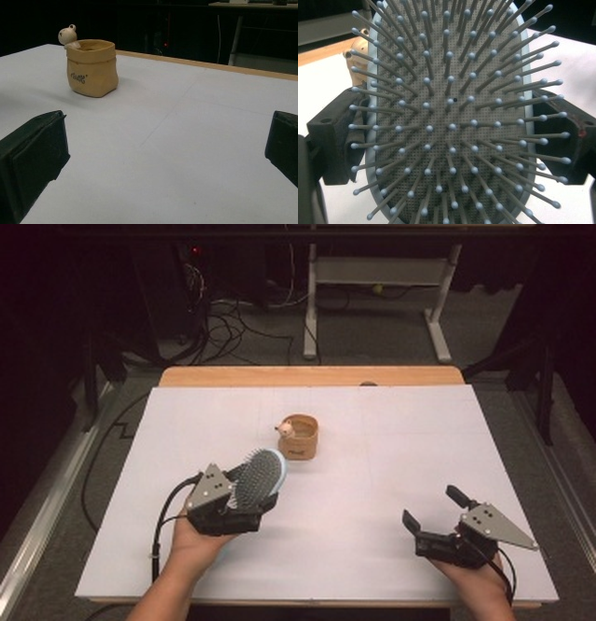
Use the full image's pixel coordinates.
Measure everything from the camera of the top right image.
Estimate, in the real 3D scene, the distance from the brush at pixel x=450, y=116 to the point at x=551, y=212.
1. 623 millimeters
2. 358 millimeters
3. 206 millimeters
3
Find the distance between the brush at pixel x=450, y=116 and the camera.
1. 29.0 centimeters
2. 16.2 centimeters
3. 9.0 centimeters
3
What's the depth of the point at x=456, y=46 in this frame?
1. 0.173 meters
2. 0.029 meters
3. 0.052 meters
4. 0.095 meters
4
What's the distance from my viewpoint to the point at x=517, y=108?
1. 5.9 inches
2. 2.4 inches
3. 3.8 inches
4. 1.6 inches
3
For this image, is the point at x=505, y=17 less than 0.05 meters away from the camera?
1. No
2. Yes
1
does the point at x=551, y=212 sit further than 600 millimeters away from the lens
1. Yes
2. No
2
